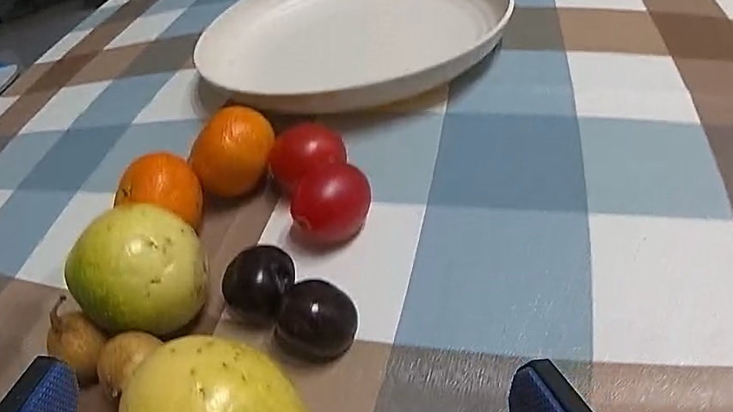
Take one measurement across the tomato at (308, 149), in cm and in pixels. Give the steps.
True span ≈ 3.2 cm
Endpoints: (270, 171), (337, 133)
Span in pixels = √((337 - 270)² + (171 - 133)²) = 77 px
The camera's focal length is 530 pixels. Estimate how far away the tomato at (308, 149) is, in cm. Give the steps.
Depth = focal length · true span / span in pixels = 530 · 3.2 / 77 = 22.0 cm
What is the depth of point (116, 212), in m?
0.180
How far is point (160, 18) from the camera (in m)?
0.477
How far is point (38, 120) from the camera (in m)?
0.390
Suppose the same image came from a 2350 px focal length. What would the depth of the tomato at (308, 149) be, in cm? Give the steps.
Depth = focal length · true span / span in pixels = 2350 · 3.2 / 77 = 97.7 cm
